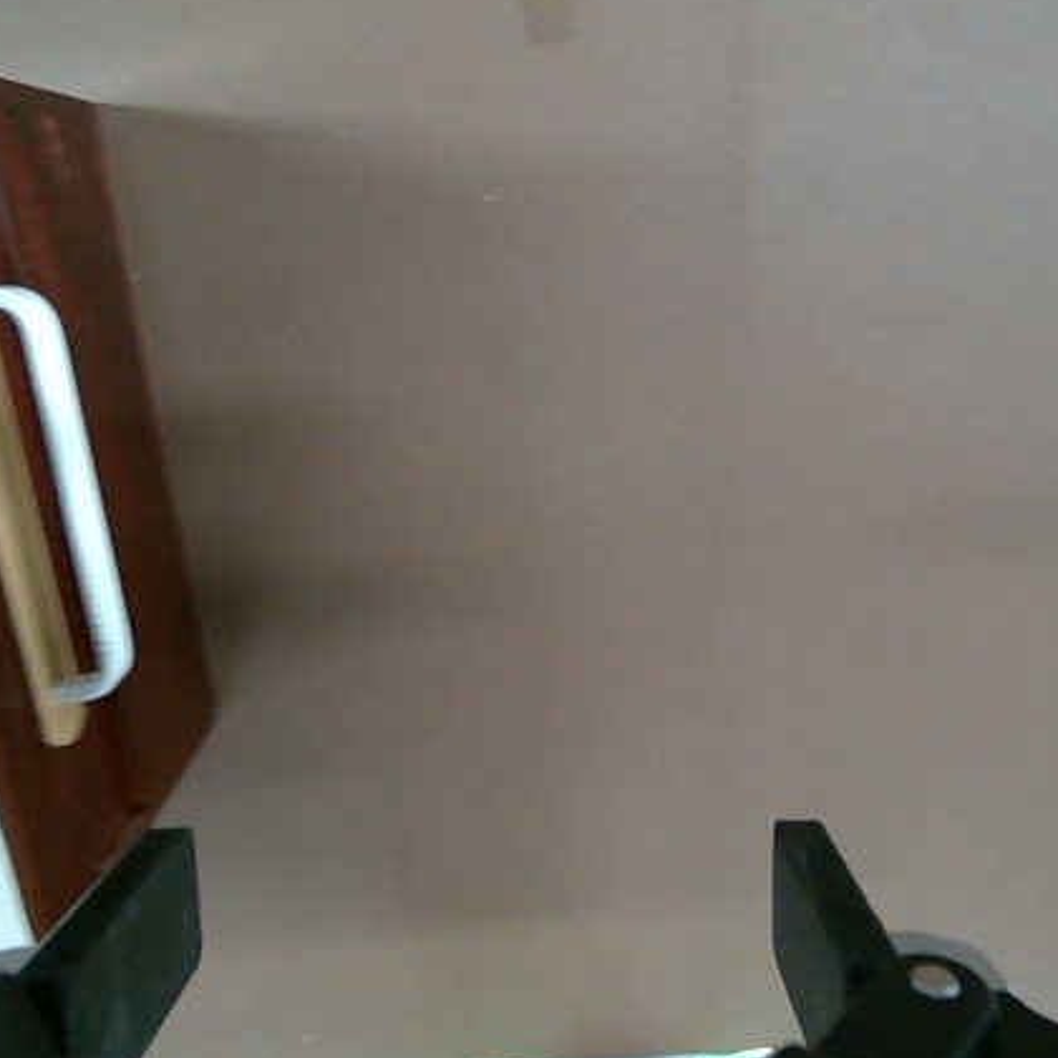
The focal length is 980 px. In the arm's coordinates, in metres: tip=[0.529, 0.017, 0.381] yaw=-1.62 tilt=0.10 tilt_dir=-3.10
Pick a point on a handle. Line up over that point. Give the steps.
Handle: pixel (36, 321)
Where the gripper would land: (518, 389)
Offset right in the image ≈ -0.177 m
Offset up in the image ≈ 0.056 m
Image right, in the arm's axes = (cos(yaw), sin(yaw)) = (cos(-1.62), sin(-1.62)) = (-0.049, -0.999)
Image up, in the arm's axes = (-sin(yaw), cos(yaw)) = (0.999, -0.049)
Move = offset right * image right + offset up * image up = -0.177 * (-0.049, -0.999) + 0.056 * (0.999, -0.049) = (0.065, 0.174) m
Goal = tip + move = (0.529, 0.017) + (0.065, 0.174) = (0.594, 0.191) m
Length of the move = sqrt(0.065^2 + 0.174^2) = 0.186 m
Lined up already (within 0.02 m)? 0.186 >= 0.02, so no
